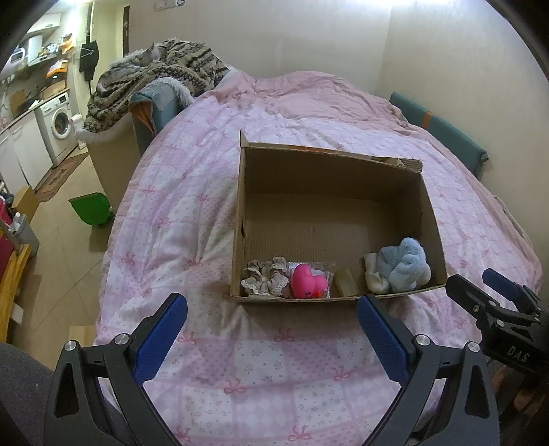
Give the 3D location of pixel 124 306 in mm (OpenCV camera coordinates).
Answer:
(-209, 104, 233)

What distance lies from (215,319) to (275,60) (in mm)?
1763

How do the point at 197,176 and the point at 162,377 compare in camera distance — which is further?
the point at 197,176

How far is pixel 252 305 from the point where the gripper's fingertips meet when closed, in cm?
15.3

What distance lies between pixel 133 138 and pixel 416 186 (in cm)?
79.3

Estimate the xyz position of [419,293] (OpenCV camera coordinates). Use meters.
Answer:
(0.257, 0.104, 0.291)

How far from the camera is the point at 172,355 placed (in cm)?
20.6

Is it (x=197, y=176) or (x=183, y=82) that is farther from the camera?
(x=183, y=82)

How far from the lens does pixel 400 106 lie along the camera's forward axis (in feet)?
3.736

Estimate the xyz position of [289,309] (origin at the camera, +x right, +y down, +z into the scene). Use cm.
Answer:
(2.3, 10.2, 26.9)

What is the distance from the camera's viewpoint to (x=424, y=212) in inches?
10.54

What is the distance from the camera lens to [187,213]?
35.1 centimetres

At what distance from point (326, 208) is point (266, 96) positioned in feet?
3.620

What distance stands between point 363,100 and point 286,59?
69.7cm

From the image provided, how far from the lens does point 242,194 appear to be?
0.839ft

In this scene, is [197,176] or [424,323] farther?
[197,176]

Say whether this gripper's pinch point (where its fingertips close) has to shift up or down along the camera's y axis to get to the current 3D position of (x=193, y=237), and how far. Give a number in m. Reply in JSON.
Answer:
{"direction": "up", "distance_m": 0.028}

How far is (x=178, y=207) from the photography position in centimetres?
35.4

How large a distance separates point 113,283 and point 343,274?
0.354 m

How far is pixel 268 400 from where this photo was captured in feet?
0.602

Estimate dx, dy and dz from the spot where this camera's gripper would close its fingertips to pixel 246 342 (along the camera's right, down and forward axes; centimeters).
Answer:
(-3.0, 9.9, 10.1)

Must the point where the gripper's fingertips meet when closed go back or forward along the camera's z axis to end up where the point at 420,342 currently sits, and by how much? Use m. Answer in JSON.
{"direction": "back", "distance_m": 0.072}

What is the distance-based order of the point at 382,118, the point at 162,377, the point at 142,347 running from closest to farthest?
the point at 142,347, the point at 162,377, the point at 382,118

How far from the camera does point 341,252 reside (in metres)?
0.320

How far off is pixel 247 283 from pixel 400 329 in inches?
7.94

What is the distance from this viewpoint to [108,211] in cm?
85.8

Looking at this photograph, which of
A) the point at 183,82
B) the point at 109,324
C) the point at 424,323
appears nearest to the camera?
the point at 109,324
